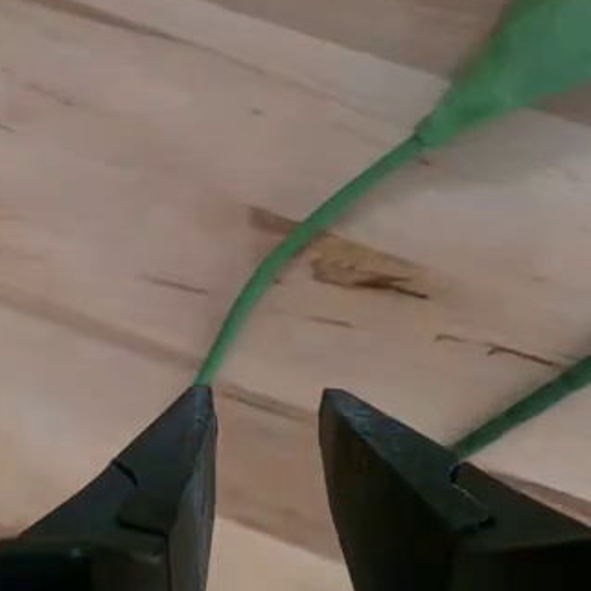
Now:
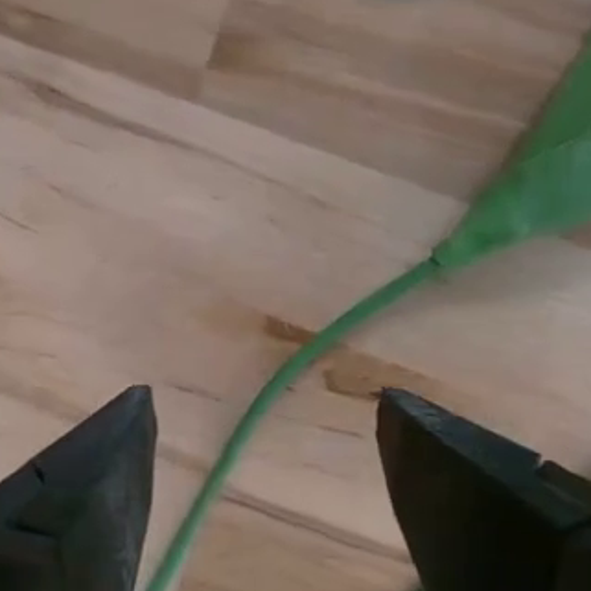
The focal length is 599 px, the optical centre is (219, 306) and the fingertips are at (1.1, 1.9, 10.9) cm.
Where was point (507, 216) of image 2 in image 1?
[490, 88]
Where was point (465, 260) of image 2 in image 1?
[448, 136]
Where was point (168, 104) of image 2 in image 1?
out of view
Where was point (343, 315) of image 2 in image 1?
[327, 202]
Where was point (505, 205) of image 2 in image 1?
[488, 76]
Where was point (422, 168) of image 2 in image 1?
[407, 46]
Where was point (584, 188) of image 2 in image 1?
[569, 51]
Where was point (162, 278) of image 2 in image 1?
[148, 175]
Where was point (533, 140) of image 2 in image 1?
[518, 6]
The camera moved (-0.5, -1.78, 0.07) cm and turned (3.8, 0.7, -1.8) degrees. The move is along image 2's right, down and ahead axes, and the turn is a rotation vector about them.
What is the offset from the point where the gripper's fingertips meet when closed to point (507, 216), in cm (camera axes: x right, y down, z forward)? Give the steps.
In image 1: (490, 88)
Lens distortion: small
Corrected for the turn = (490, 88) rotated by (-3.8, -0.7, 1.8) degrees = (482, 141)
Parallax in y = 141 - 216 = -75 px
Pixels from centre = 141 - 306 = -165 px
Depth = (focal length × move down - pixels from centre × move ahead) / parallax = (599 × (-1.78) - (-165) × 0.07) / (-75) = (-1066.22 - (-11.55)) / (-75) = -1054.67 / (-75) = 14.1 cm
Right of the camera = (x - centre x) × depth / focal length = (507 - 219) × 14.1 / 599 = 6.8 cm
Down from the camera = (y - centre y) × depth / focal length = (216 - 306) × 14.1 / 599 = -2.1 cm
Offset = (right, down, depth) - fingertips = (6.8, -2.1, 14.1) - (1.1, 1.9, 10.9) = (5.7, -4.0, 3.2) cm
Between the fingers? no
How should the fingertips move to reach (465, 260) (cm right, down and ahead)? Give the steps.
In image 1: (448, 136)
Lens distortion: small
Corrected for the turn = (448, 136) rotated by (-3.8, -0.7, 1.8) degrees = (441, 186)
Parallax in y = 186 - 260 = -74 px
Pixels from centre = 186 - 306 = -120 px
Depth = (focal length × move down - pixels from centre × move ahead) / parallax = (599 × (-1.78) - (-120) × 0.07) / (-74) = (-1066.22 - (-8.4)) / (-74) = -1057.82 / (-74) = 14.3 cm
Right of the camera = (x - centre x) × depth / focal length = (465 - 219) × 14.3 / 599 = 5.9 cm
Down from the camera = (y - centre y) × depth / focal length = (260 - 306) × 14.3 / 599 = -1.1 cm
Offset = (right, down, depth) - fingertips = (5.9, -1.1, 14.3) - (1.1, 1.9, 10.9) = (4.8, -3.0, 3.4) cm
Between the fingers? no
